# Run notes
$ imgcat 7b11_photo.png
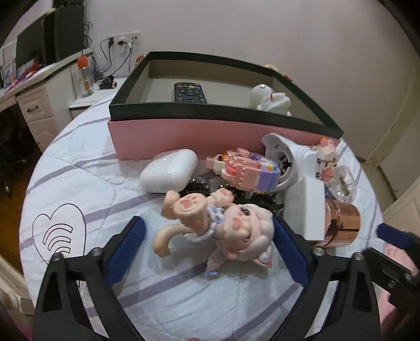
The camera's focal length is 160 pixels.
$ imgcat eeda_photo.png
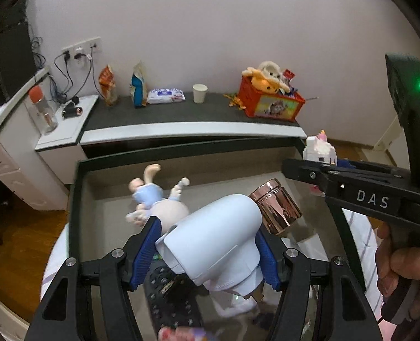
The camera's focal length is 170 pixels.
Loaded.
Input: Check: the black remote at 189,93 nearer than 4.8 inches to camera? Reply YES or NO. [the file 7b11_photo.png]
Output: NO.
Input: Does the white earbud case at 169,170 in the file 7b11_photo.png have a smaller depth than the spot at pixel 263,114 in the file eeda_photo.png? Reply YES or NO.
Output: YES.
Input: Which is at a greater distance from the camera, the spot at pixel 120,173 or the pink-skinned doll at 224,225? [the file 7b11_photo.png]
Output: The spot at pixel 120,173.
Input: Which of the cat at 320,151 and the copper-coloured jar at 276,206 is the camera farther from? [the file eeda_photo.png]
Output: The copper-coloured jar.
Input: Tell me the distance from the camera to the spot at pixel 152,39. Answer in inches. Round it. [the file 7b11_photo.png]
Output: 29 inches.
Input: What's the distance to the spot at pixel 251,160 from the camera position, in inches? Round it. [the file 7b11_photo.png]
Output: 5 inches.
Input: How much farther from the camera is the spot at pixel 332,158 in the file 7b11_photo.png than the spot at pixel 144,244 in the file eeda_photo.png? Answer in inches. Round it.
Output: 3 inches.
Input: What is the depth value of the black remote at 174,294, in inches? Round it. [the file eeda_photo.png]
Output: 5 inches.
